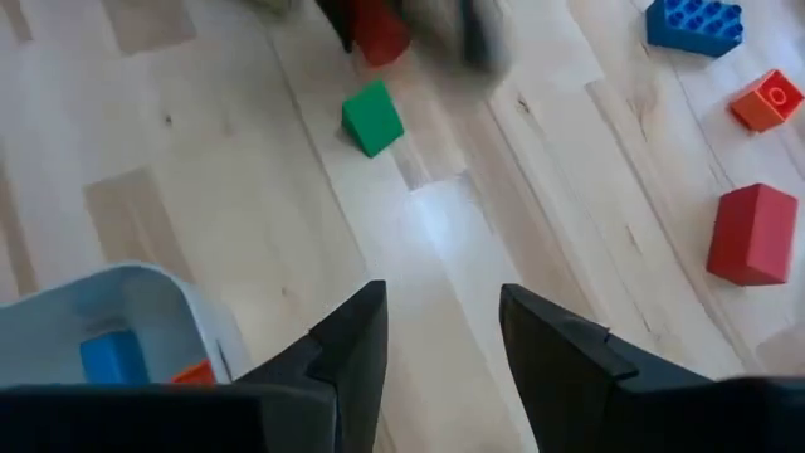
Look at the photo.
(1) If paper is unrolled rightward across the image from beyond both, which of the small green block at x=370, y=118 or the orange block at x=764, y=106 vanishes under it second?
Solution: the orange block
(2) To wedge a folded napkin into the gap between the orange block at x=764, y=106 and the small green block at x=370, y=118, which side of the orange block at x=764, y=106 should it go against, from the camera's view: right or left?
Solution: left
